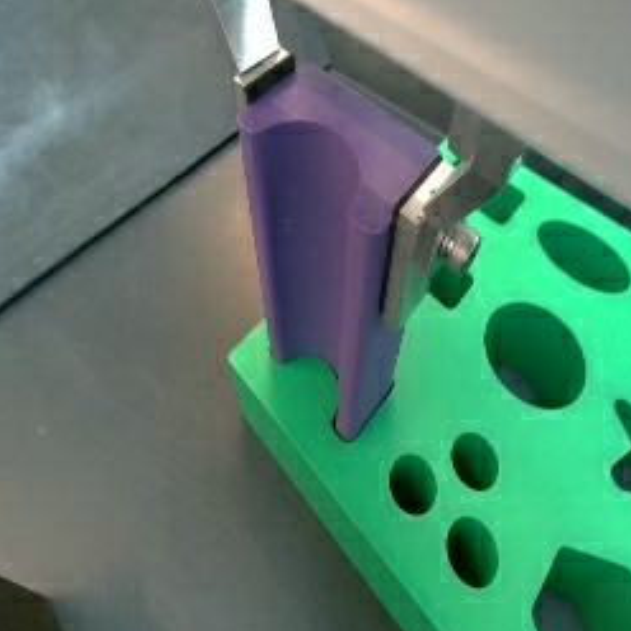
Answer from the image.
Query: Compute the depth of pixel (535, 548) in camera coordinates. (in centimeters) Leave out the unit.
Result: 17.2
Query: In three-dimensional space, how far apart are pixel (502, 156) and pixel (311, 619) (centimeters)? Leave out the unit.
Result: 19.1
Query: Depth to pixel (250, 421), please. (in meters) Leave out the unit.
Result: 0.246
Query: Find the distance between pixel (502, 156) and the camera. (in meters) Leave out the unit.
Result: 0.089
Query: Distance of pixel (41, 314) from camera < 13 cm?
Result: no
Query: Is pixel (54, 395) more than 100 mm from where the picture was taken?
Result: yes
